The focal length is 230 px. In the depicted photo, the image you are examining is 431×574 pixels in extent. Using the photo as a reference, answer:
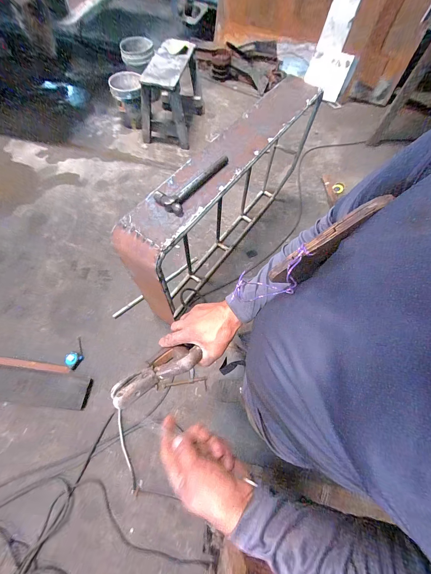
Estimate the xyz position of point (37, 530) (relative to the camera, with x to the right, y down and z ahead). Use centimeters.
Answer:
(-76.7, 105.3, 99.8)

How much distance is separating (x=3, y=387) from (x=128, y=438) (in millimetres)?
716

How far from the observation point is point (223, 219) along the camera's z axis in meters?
1.763

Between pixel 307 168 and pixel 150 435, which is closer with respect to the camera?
pixel 150 435

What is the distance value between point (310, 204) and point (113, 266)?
1.605 m

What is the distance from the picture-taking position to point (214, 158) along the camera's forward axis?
91.5cm

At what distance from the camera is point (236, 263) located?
1651 millimetres

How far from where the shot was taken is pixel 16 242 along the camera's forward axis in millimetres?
1637

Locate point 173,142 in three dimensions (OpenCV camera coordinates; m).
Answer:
(-0.384, -1.321, 2.105)

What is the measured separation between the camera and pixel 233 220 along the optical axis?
177.6 centimetres

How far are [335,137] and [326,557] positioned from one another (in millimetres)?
2900

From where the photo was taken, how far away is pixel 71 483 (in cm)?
108.0

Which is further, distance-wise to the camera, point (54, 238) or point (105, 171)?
point (105, 171)

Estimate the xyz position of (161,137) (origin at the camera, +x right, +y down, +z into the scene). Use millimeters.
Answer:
(-494, -1369, 2117)

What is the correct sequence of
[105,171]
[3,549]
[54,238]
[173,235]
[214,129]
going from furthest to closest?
[214,129]
[105,171]
[54,238]
[3,549]
[173,235]

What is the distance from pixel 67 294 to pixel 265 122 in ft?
4.825

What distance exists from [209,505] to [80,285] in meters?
1.533

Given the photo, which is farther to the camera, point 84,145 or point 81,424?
point 84,145

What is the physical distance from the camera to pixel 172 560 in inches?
39.75

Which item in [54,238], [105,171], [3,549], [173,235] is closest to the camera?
[173,235]

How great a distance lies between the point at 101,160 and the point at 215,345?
7.367ft

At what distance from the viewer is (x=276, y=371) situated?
285 mm

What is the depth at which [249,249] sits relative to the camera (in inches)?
67.01
